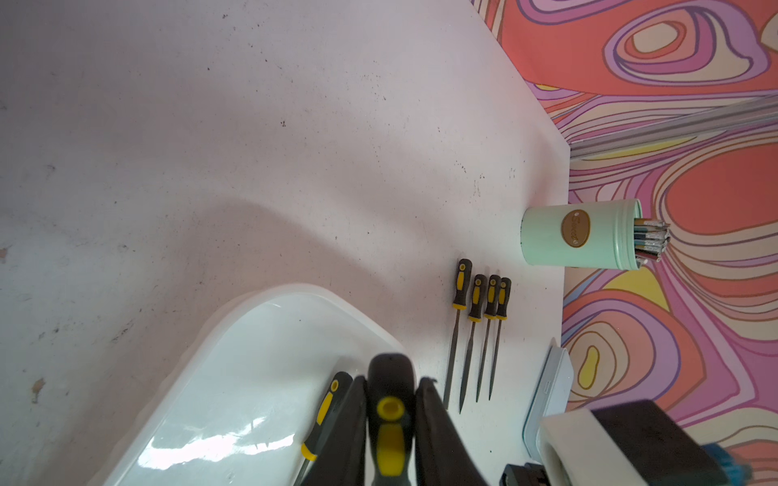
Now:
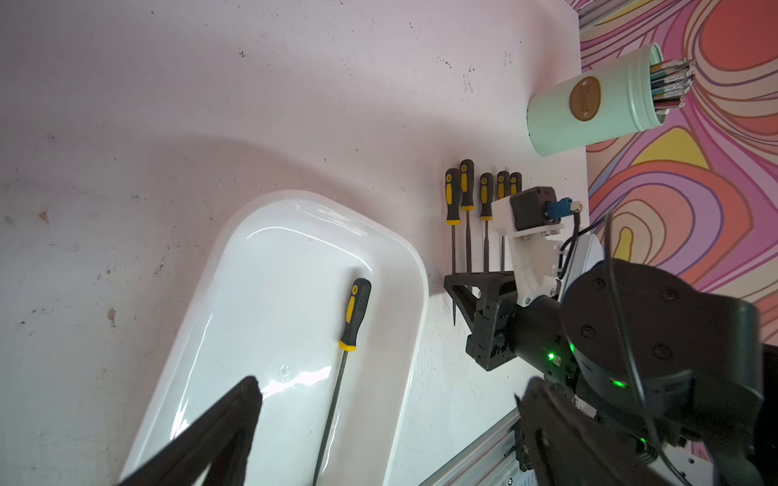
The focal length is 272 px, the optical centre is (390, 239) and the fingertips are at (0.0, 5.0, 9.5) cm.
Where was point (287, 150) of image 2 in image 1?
[302, 223]
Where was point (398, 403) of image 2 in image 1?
out of view
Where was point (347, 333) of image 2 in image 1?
[313, 437]
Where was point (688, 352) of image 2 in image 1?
out of view
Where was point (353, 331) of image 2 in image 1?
[321, 436]
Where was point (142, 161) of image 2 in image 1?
[145, 209]
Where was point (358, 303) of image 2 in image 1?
[335, 403]
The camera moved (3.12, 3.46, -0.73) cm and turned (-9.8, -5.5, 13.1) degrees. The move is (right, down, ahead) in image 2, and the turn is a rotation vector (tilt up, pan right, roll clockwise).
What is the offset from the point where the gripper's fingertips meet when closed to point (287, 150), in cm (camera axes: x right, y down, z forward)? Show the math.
Match in image 1: (302, 223)
Lens distortion: small, but non-square pixels can throw off triangulation
Depth ≈ 23.2 cm
Right of the camera ≈ -8.8 cm
Down from the camera ≈ -7.1 cm
Offset = (right, down, depth) − fingertips = (-8.8, -7.1, 23.2) − (0.0, 5.0, 9.5) = (-8.8, -12.1, 13.7) cm
Between the fingers? no
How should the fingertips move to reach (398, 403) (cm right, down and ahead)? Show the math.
Match in image 1: out of view, so can't triangulate
Depth ≈ 22.7 cm
Right of the camera ≈ 0.6 cm
Down from the camera ≈ 12.9 cm
Offset = (right, down, depth) − fingertips = (0.6, 12.9, 22.7) − (0.0, 5.0, 9.5) = (0.6, 7.9, 13.2) cm
Between the fingers? no
